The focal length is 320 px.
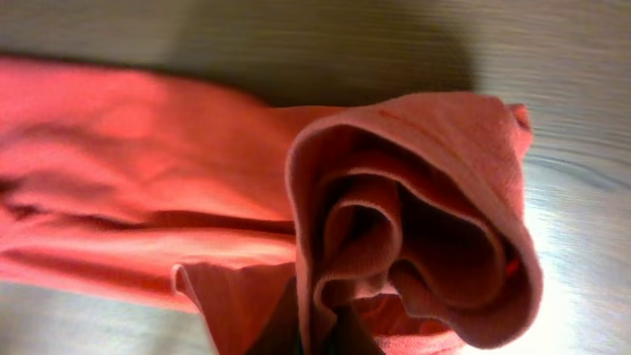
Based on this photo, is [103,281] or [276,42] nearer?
[276,42]

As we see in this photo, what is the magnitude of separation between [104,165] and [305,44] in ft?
0.48

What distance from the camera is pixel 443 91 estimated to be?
167 mm

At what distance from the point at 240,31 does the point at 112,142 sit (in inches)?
4.20

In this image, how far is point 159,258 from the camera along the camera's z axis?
0.23 meters

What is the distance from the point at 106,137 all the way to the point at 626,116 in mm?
288

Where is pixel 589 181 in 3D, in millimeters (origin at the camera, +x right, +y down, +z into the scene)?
(152, 3, 174)

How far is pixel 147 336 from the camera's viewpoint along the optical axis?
282 millimetres

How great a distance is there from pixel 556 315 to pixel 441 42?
0.20 meters

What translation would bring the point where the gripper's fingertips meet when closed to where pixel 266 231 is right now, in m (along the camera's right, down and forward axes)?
(-0.029, 0.001, 0.112)

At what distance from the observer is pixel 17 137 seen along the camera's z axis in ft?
0.67

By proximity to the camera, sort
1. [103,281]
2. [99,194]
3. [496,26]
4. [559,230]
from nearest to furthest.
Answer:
[496,26] < [559,230] < [99,194] < [103,281]

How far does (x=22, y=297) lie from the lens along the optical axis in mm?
283

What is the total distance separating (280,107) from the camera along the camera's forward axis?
18.2 cm

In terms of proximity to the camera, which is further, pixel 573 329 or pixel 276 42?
pixel 573 329

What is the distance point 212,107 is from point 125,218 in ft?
0.33

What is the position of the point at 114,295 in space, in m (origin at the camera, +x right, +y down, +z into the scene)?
(-0.161, 0.097, 0.259)

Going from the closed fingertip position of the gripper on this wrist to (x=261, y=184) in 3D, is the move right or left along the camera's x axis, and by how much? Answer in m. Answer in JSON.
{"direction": "left", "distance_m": 0.031}

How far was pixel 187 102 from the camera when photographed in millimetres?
187

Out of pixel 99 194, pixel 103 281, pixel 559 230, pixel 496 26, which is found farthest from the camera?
pixel 103 281

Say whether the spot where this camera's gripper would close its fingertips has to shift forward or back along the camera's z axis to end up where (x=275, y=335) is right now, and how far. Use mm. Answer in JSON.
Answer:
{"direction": "back", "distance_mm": 34}

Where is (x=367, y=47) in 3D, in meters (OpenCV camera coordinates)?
(0.028, -0.066, 0.163)

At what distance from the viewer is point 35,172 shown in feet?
0.69

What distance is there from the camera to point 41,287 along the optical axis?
0.900 ft

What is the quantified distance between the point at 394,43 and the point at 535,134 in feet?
0.29

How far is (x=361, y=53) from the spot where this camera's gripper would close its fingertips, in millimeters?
123

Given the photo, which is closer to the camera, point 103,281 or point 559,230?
point 559,230
